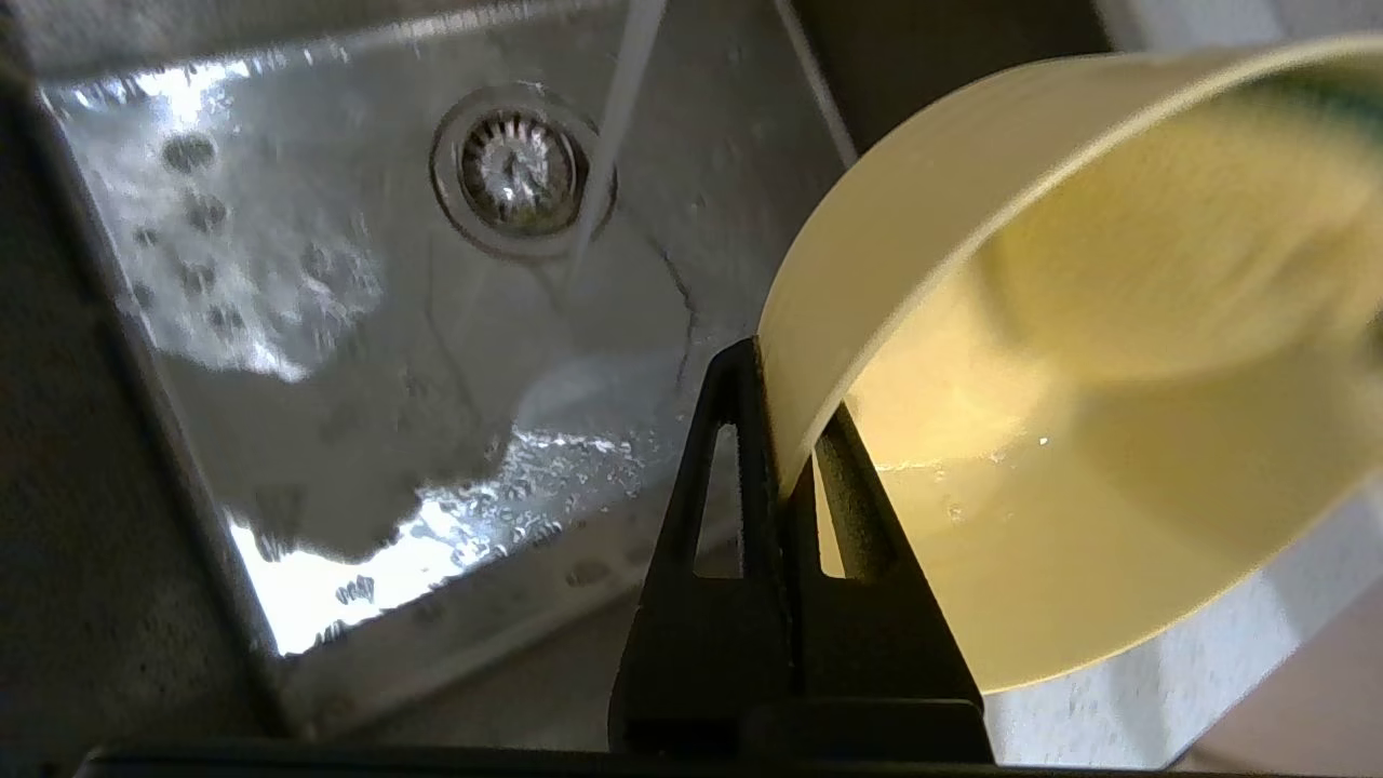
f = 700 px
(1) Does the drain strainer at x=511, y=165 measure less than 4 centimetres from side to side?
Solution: no
